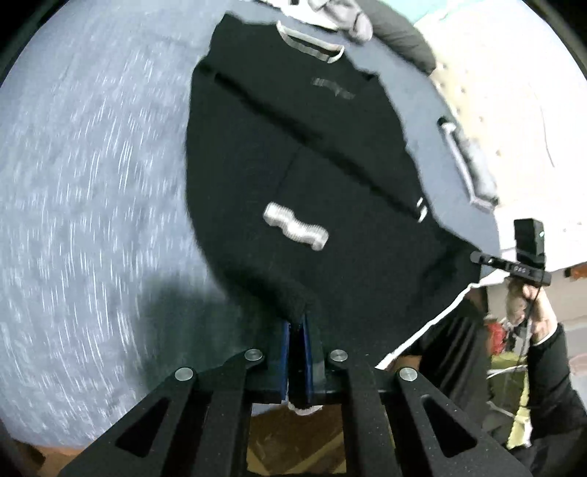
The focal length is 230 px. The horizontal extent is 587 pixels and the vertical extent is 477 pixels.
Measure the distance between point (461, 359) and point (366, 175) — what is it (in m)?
0.362

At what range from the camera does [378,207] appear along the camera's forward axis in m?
0.309

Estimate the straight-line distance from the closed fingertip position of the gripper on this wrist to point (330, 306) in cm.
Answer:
10.6

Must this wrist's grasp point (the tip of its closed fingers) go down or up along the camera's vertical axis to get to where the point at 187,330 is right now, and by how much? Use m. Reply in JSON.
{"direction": "down", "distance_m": 0.032}

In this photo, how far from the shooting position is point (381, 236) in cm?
29.4

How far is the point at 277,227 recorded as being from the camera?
213mm

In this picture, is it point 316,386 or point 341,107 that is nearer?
point 316,386

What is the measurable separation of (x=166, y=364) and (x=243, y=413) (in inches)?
5.27

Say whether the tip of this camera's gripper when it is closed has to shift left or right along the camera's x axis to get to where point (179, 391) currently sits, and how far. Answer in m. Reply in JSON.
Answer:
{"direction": "left", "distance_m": 0.037}

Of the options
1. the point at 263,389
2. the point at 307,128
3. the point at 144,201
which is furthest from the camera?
the point at 307,128

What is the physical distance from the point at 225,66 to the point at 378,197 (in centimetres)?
28.8

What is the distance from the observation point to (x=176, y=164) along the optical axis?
0.180m

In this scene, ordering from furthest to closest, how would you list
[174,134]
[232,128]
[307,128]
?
1. [307,128]
2. [232,128]
3. [174,134]

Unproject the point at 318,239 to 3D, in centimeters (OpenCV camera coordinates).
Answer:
(2.5, -1.0, 23.8)

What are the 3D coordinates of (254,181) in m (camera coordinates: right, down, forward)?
(-0.040, -0.066, 0.213)

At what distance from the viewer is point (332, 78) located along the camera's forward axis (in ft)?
1.129

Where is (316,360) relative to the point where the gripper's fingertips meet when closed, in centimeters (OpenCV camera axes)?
(0.8, 0.6, -5.5)

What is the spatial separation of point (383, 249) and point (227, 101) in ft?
0.908

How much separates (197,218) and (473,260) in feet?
1.303

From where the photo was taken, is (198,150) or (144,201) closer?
(144,201)

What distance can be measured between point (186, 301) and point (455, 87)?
1462 millimetres

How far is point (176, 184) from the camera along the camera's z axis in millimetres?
177

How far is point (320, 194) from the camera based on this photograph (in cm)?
25.5

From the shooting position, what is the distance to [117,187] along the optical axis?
14.4cm

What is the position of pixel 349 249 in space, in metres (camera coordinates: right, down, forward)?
(0.063, 0.001, 0.260)

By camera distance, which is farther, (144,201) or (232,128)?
(232,128)

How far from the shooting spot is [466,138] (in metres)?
0.591
